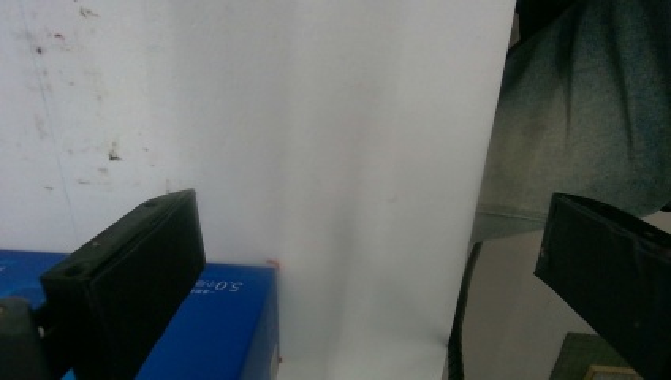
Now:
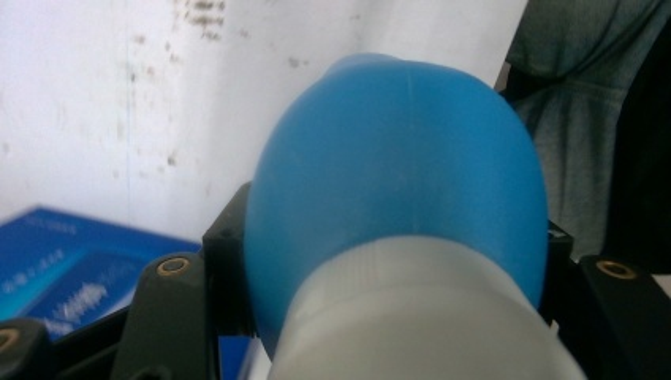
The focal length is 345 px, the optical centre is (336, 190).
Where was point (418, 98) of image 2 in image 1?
moved
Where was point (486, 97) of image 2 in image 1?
moved
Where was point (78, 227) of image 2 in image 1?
[9, 263]
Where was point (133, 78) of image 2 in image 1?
[40, 50]
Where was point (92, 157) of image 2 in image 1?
[14, 169]
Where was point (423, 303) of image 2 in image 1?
moved
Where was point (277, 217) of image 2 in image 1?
moved
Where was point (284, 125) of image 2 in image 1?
moved
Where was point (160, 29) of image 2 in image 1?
out of view
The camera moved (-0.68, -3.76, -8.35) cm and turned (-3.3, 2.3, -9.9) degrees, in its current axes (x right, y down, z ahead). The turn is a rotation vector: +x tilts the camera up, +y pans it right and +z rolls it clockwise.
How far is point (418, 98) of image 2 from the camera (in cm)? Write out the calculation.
Match in image 1: it moved, so can't triangulate
Depth ≈ 8.1 cm
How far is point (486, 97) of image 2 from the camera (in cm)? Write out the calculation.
Match in image 1: it moved, so can't triangulate
Depth ≈ 8.3 cm
